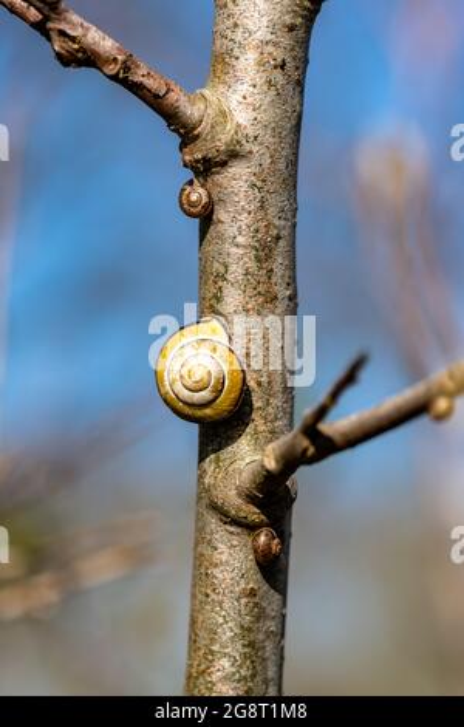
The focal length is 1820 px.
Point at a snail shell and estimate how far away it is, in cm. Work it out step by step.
Location: (200, 373)
Edge pixels: (194, 324), (206, 421)
Size in pixels = √((206 - 194)² + (421 - 324)²) = 98 px
Real size ≈ 2.1 cm
Depth = focal length × real size / size in pixels = 1820 × 2.1 / 98 = 39.0 cm
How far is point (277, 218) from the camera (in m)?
0.40
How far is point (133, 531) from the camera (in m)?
0.47
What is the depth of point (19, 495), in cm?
44.9
